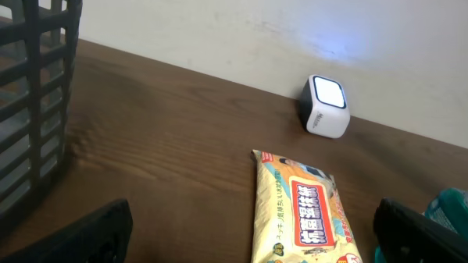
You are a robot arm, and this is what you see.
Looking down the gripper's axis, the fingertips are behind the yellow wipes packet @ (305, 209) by 142 mm.
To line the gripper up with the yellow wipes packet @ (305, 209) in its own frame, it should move 61 mm right and 140 mm down.
